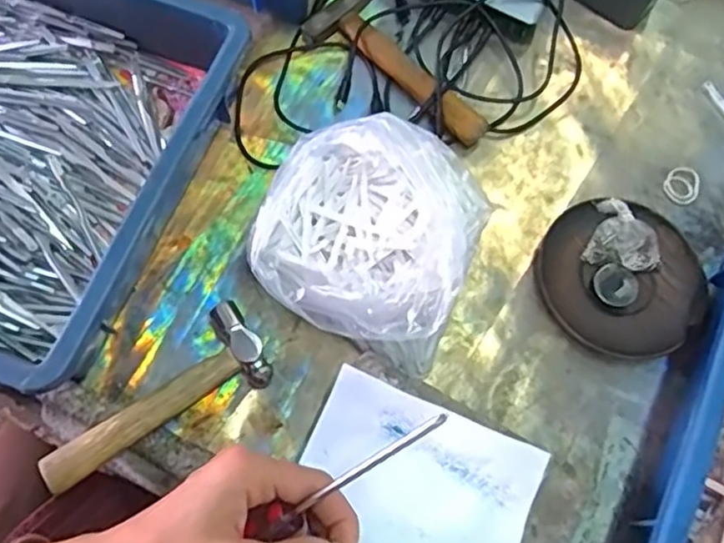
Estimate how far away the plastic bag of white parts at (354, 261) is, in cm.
44.3
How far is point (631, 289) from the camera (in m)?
0.474
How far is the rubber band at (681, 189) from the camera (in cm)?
51.8
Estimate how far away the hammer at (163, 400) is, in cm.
43.6
